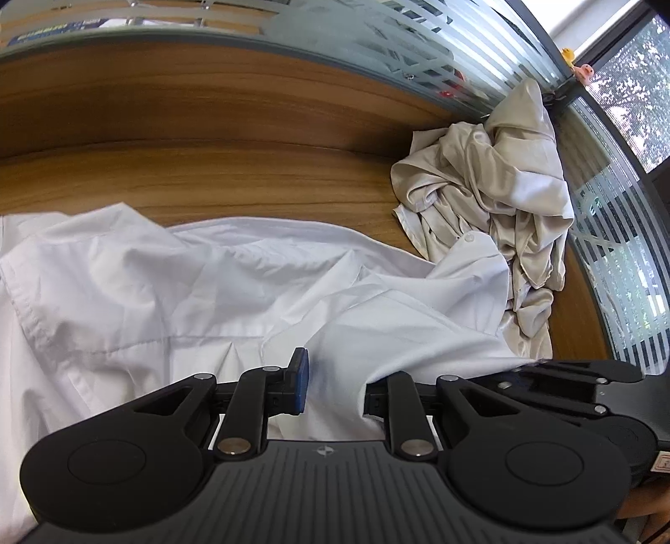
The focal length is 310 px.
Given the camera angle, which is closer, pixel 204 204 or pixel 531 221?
pixel 204 204

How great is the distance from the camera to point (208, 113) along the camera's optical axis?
0.991ft

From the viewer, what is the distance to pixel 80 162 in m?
0.242

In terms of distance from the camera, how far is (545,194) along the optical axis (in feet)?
1.195

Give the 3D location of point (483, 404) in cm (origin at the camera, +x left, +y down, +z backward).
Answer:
(-4.4, 3.5, -7.8)

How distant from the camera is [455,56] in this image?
333mm

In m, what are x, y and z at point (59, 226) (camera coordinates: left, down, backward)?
(0.188, -0.037, -0.158)

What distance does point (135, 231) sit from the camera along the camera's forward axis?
0.201m

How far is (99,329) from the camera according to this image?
149mm

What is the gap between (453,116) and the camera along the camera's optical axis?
17.13 inches

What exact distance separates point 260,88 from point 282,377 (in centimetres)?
32.0

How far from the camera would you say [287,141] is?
1.284 feet

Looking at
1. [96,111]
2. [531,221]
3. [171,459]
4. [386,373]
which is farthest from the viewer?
[531,221]

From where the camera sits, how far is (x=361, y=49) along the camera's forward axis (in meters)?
0.299

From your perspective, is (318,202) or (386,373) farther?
(318,202)

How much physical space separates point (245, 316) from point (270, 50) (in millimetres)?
266

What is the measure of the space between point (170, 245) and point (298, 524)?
22.1 cm

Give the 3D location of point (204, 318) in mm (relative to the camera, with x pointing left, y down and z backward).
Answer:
(99, 31, -236)

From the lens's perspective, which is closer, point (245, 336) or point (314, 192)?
point (245, 336)

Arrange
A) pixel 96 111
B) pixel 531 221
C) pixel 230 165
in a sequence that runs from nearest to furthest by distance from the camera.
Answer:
pixel 96 111 → pixel 230 165 → pixel 531 221

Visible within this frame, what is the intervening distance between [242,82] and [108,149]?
6.50 inches

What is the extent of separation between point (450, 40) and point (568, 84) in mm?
299

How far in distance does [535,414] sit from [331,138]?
42.3 cm
